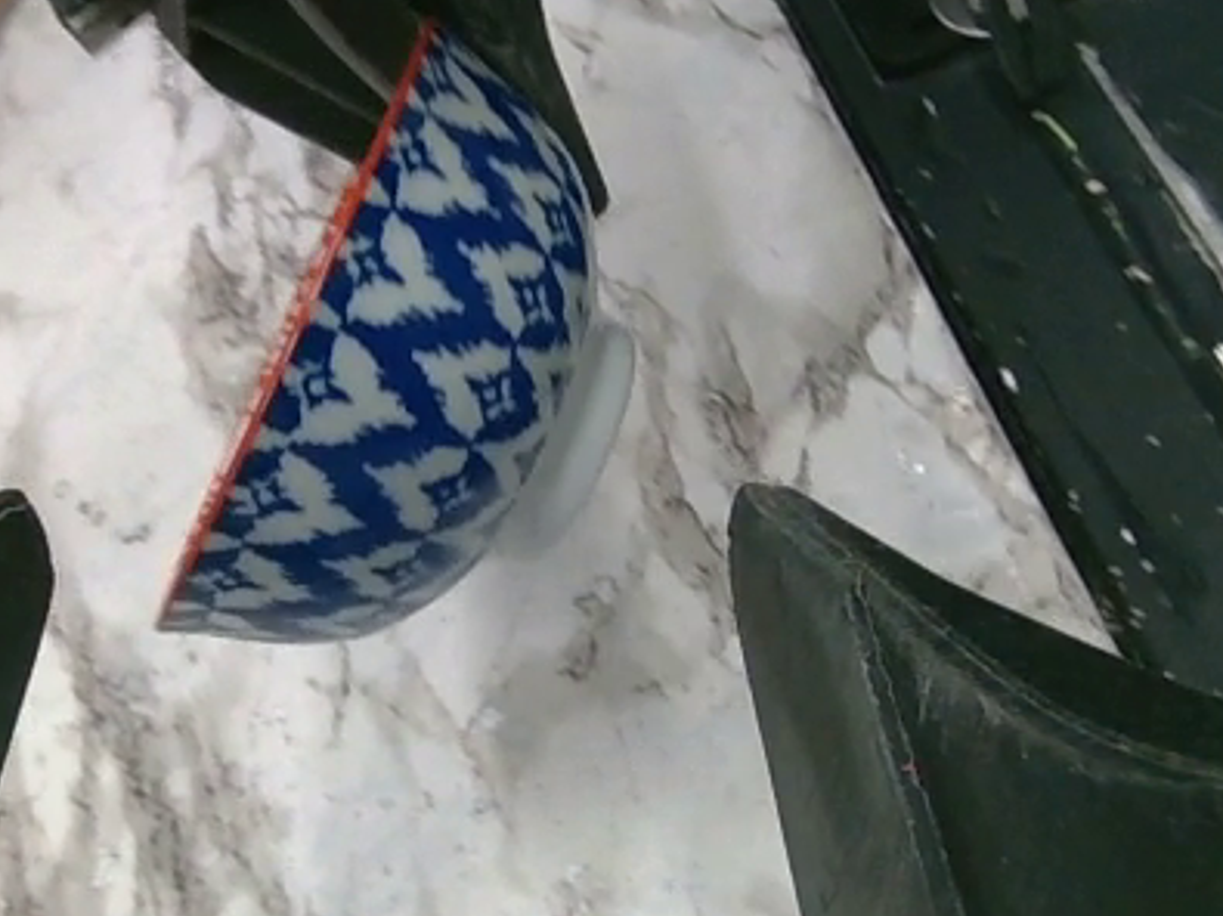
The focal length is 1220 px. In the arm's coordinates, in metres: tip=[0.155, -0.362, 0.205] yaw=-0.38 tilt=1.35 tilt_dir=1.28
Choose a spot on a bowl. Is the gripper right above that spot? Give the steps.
Bowl: pixel (419, 351)
Where the gripper would land: (683, 742)
Offset right in the picture: about 0.001 m
Offset up in the picture: about 0.027 m
Picture right, in the arm's axes = (cos(yaw), sin(yaw)) = (cos(-0.38), sin(-0.38)) = (0.929, -0.371)
Picture up, in the arm's axes = (-sin(yaw), cos(yaw)) = (0.371, 0.929)
Move = offset right * picture right + offset up * picture up = 0.001 * (0.929, -0.371) + 0.027 * (0.371, 0.929) = (0.011, 0.025) m
Target = tip + move = (0.155, -0.362) + (0.011, 0.025) = (0.166, -0.337) m
Length of the move = sqrt(0.011^2 + 0.025^2) = 0.027 m
Lined up (within 0.02 m)? 0.027 >= 0.02, so no
